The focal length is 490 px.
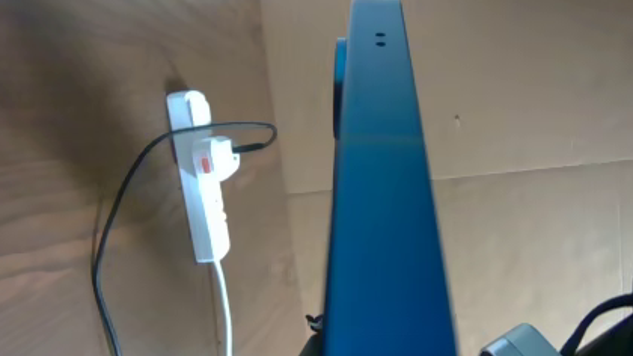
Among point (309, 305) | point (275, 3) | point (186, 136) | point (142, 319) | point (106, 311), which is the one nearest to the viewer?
point (106, 311)

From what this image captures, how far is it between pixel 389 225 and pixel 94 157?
42.6cm

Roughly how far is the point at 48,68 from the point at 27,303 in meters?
0.179

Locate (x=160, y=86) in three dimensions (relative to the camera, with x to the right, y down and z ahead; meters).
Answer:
(-0.174, -0.103, 0.576)

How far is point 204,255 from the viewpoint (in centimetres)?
60.7

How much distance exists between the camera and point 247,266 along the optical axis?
76.7cm

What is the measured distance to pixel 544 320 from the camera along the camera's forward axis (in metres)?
0.945

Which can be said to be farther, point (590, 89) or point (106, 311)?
point (590, 89)

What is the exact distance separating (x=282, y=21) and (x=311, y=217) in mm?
393

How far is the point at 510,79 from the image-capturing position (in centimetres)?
87.3

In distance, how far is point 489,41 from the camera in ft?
2.849

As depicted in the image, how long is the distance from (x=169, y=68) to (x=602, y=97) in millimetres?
728

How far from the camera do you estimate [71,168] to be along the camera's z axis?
0.418m

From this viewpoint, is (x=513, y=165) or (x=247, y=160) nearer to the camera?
(x=247, y=160)

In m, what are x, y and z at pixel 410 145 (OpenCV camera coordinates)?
(0.017, -0.006, 0.086)

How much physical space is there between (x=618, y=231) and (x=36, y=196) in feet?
3.046

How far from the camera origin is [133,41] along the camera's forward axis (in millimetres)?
530

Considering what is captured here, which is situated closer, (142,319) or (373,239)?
(373,239)

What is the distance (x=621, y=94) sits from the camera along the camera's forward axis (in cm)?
82.8

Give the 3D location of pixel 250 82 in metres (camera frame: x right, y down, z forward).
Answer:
(-0.113, -0.169, 0.888)

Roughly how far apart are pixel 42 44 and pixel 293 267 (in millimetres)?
695

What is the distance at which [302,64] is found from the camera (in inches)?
38.23

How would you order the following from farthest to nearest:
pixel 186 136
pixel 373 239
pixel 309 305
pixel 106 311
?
pixel 309 305 > pixel 186 136 > pixel 106 311 > pixel 373 239
